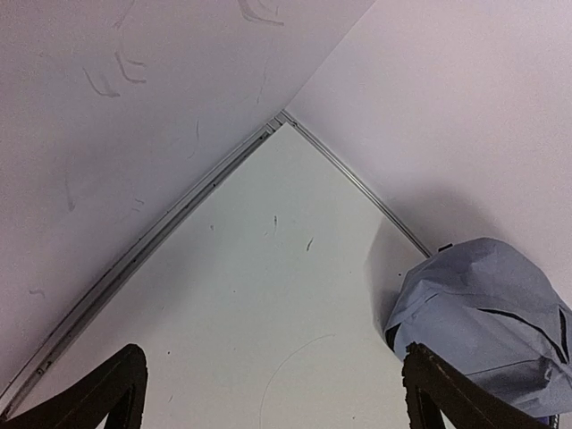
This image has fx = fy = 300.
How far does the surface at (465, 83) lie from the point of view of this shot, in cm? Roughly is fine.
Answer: 40 cm.
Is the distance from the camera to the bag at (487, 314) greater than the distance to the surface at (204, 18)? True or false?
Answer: True.
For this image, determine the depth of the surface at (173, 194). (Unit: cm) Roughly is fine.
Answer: 33 cm.
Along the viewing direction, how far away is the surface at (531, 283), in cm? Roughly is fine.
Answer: 30 cm.
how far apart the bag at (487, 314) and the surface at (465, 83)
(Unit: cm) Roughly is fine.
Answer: 35 cm.
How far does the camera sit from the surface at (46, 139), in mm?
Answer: 87 mm.
